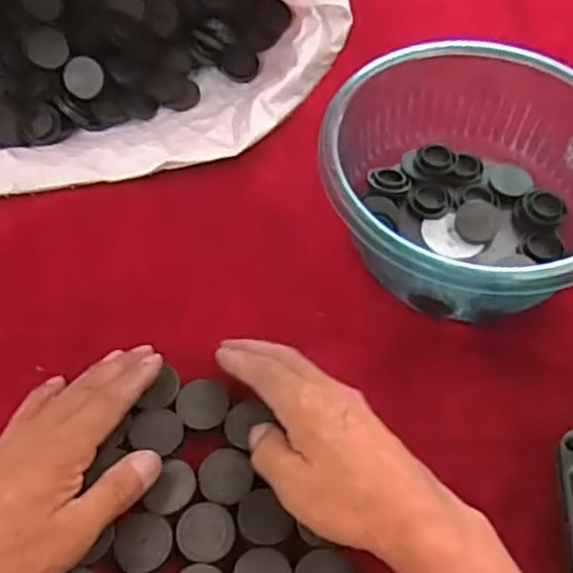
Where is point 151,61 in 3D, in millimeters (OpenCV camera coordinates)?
(-116, -193, 610)

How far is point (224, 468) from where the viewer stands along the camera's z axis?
413 millimetres

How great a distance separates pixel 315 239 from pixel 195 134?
0.139 meters

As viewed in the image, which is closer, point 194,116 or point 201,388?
point 201,388

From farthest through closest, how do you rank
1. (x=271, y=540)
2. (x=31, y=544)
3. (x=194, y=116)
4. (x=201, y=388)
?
(x=194, y=116), (x=201, y=388), (x=271, y=540), (x=31, y=544)

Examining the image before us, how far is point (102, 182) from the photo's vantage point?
555mm

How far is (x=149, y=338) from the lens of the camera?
1.560 feet

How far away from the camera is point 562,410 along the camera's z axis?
45.1 centimetres

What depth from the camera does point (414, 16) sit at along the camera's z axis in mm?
653

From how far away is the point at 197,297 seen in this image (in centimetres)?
50.0

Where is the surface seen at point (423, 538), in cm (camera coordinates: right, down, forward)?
(6.5, 12.0, 32.9)

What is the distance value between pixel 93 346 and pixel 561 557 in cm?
32.2

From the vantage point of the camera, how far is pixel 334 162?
1.505 ft

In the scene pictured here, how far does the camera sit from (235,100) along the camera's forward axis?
0.607 m

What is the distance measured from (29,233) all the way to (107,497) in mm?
236

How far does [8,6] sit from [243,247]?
29.4 cm

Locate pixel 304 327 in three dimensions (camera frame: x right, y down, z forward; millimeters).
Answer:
(13, 29, 488)

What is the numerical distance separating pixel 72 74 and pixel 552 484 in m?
0.474

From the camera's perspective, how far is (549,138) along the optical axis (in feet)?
1.752

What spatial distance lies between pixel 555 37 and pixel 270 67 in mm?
280

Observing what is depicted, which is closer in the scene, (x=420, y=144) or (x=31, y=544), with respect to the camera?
(x=31, y=544)

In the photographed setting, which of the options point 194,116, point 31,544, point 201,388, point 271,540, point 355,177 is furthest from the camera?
point 194,116

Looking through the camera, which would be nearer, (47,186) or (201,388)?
(201,388)
